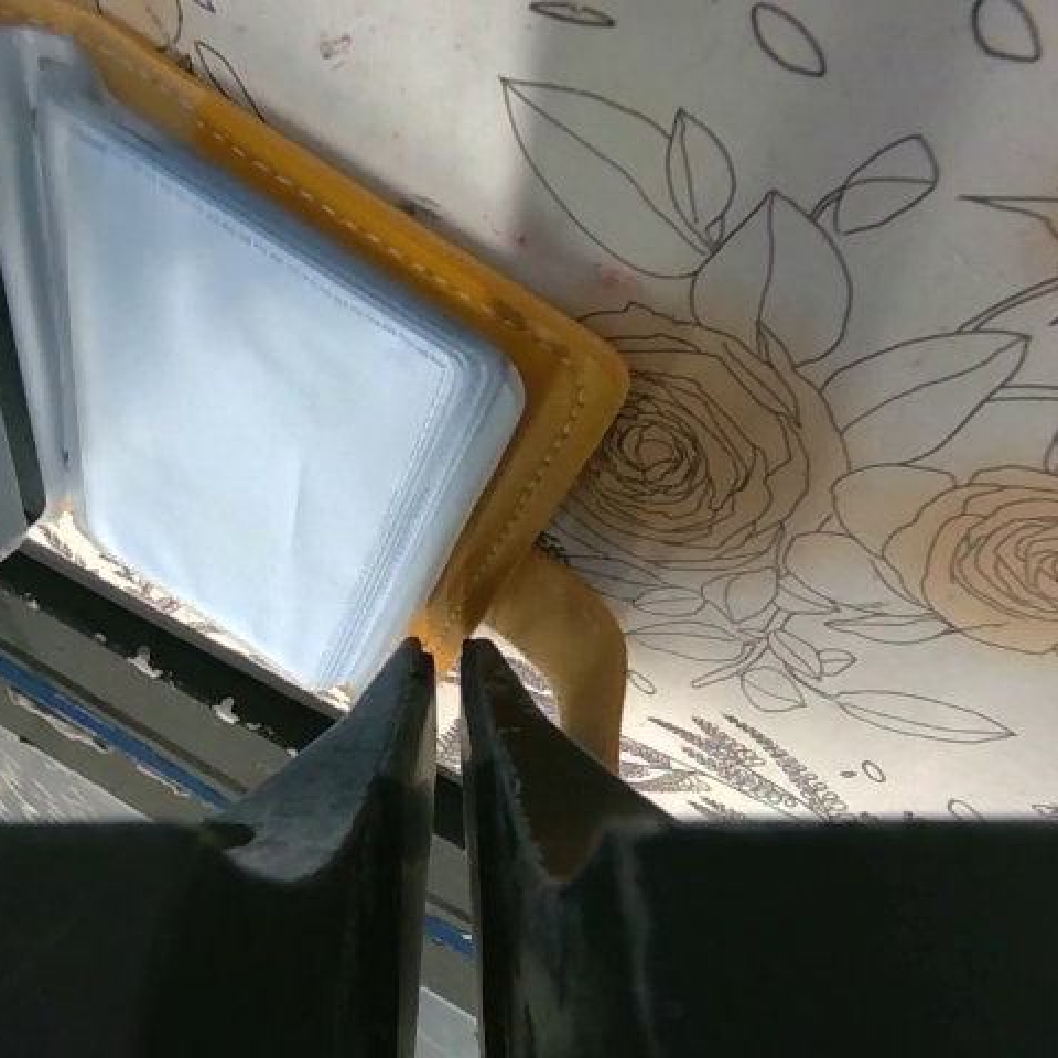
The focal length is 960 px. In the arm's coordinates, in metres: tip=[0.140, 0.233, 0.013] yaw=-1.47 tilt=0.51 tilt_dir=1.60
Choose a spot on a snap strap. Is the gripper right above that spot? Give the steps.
Snap strap: pixel (578, 640)
Spot straight below the gripper: (447, 657)
Gap right in the image ≈ 0.020 m
Gap up in the image ≈ 0.016 m
Image right, in the arm's axes = (cos(yaw), sin(yaw)) = (cos(-1.47), sin(-1.47)) = (0.101, -0.995)
Image up, in the arm's axes = (-sin(yaw), cos(yaw)) = (0.995, 0.101)
Move = gap right · image right + gap up · image up = 0.020 · (0.101, -0.995) + 0.016 · (0.995, 0.101) = (0.018, -0.018) m
New position = tip + move = (0.140, 0.233) + (0.018, -0.018) = (0.158, 0.215) m
Distance to move = √(0.018² + (-0.018)²) = 0.025 m
Lined up (within 0.02 m)? 0.025 ≥ 0.02, so no
